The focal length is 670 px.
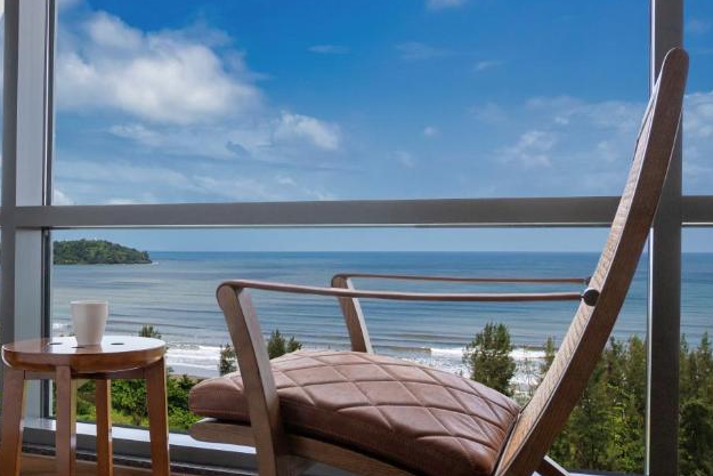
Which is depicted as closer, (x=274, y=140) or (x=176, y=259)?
(x=176, y=259)

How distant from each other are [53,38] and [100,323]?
1.24 m

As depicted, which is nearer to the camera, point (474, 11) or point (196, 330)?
point (196, 330)

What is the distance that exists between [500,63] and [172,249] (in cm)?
814

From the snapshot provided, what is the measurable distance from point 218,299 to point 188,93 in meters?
9.07

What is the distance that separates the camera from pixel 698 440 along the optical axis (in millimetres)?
1820

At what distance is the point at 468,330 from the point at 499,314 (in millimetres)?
494

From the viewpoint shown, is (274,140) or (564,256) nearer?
(564,256)

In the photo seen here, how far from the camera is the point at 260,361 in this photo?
1.09 meters

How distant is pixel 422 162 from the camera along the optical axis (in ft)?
34.8

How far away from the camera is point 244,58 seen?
31.2ft

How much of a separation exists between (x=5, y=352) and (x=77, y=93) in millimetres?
8364

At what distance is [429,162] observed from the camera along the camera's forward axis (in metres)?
10.6

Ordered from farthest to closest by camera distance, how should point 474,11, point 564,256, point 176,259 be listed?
point 474,11 > point 176,259 > point 564,256

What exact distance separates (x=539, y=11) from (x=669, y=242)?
28.5 ft

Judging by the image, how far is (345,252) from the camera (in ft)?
18.1

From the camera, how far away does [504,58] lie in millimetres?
9920

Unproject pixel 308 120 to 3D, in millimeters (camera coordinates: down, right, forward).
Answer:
(-1821, -749, 10528)

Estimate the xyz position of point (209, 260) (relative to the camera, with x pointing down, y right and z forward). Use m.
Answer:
(0.19, -1.22, 5.53)

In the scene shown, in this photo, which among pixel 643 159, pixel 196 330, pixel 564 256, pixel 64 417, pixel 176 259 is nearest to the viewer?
pixel 643 159

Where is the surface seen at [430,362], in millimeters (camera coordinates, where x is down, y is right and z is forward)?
(396, 235, 2116)

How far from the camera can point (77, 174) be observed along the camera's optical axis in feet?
33.0

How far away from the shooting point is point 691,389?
73.0 inches
